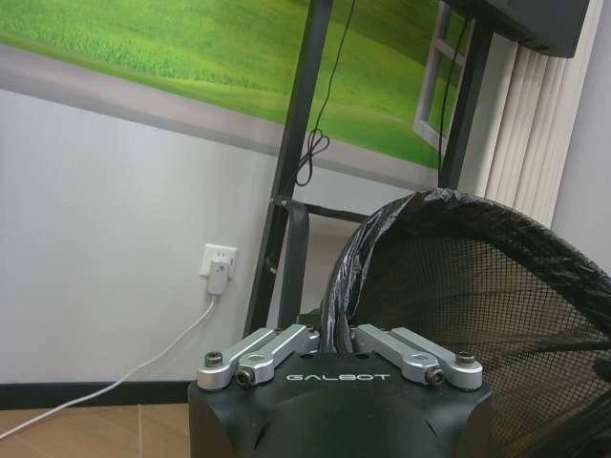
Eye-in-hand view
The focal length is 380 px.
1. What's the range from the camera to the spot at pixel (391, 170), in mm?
1156
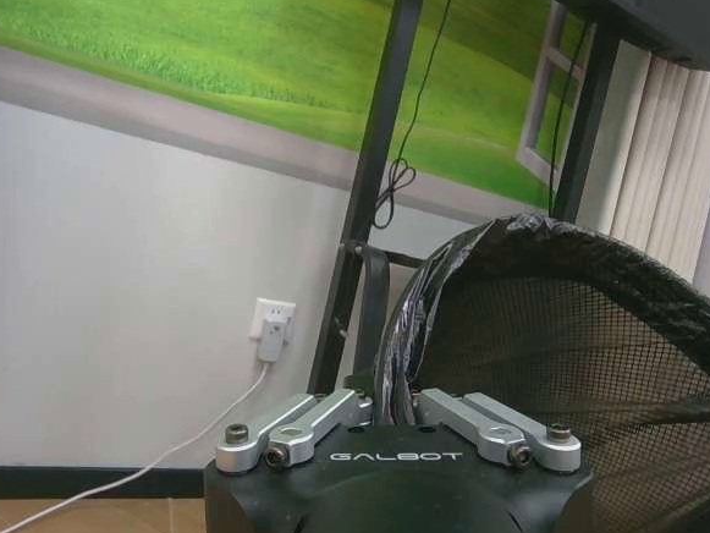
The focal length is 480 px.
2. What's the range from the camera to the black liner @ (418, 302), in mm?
221
